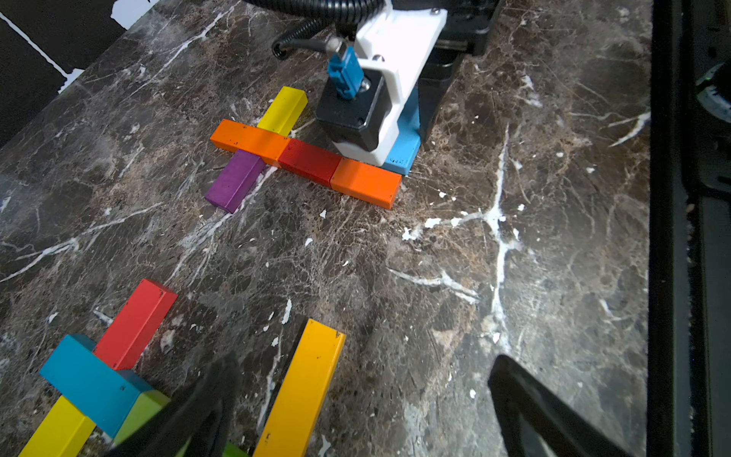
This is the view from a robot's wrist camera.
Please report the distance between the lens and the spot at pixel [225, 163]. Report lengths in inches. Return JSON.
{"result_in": 11.1}
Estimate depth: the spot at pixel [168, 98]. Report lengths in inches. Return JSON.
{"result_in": 13.2}
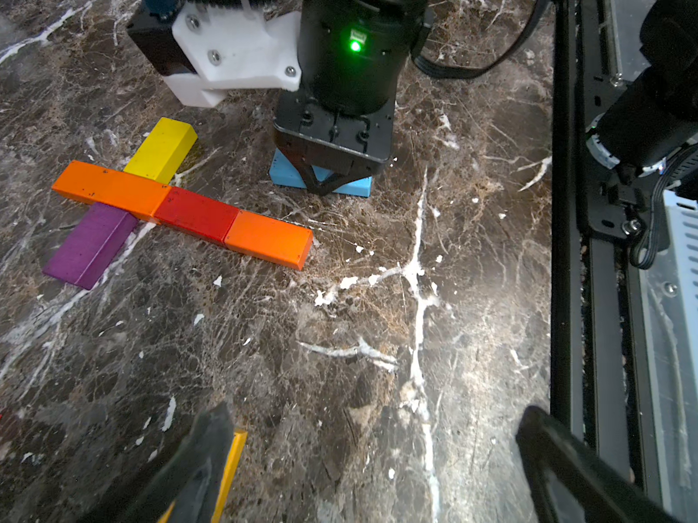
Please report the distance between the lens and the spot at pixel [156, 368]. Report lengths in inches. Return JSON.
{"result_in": 8.3}
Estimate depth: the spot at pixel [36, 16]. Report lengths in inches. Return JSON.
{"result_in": 13.9}
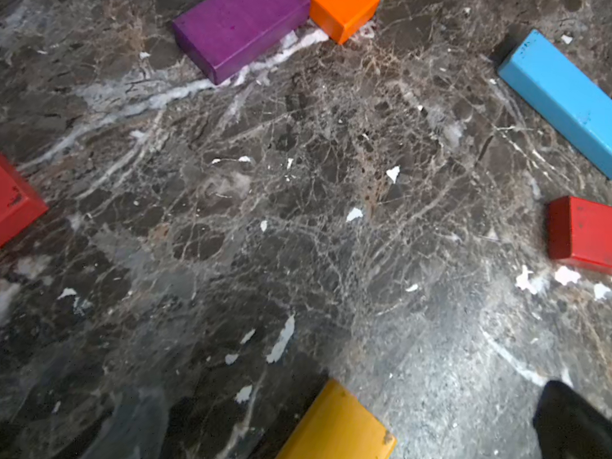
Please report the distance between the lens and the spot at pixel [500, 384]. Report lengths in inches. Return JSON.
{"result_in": 6.6}
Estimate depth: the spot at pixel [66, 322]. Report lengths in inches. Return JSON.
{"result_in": 6.0}
